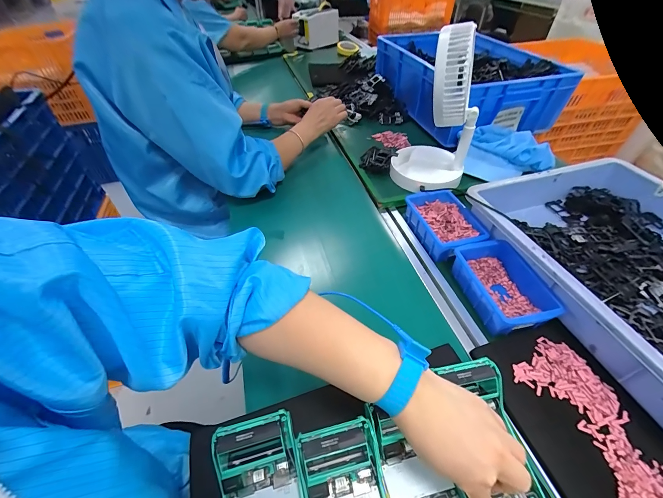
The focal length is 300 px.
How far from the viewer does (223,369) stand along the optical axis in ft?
1.61

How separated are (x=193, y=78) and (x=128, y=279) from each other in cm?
40.8

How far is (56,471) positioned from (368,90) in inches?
37.71

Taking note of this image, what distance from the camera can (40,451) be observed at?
15.7 centimetres

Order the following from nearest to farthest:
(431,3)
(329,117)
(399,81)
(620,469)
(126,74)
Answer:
(620,469) < (126,74) < (329,117) < (399,81) < (431,3)

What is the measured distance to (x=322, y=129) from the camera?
739mm

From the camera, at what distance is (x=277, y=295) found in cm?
27.8

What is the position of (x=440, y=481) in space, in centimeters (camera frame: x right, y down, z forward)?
(11.1, 23.6, 30.2)

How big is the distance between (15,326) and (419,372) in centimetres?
28.0

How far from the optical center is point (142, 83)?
0.49 metres

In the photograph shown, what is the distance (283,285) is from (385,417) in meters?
0.16

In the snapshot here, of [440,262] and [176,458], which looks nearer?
[176,458]

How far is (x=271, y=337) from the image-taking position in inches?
10.90

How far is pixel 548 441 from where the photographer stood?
1.113 ft

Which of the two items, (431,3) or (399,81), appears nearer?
(399,81)

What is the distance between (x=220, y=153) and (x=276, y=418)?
1.516 ft

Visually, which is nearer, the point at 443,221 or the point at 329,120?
the point at 443,221

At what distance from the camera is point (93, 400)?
0.652 feet

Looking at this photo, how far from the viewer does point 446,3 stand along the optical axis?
183.9cm

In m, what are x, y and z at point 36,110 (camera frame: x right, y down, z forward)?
(-0.766, -0.359, 0.772)

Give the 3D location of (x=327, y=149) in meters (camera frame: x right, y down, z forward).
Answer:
(-0.010, -0.275, 0.823)

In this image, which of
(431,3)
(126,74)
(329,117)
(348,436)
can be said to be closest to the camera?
(348,436)

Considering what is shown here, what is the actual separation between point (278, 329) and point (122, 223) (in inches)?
6.30
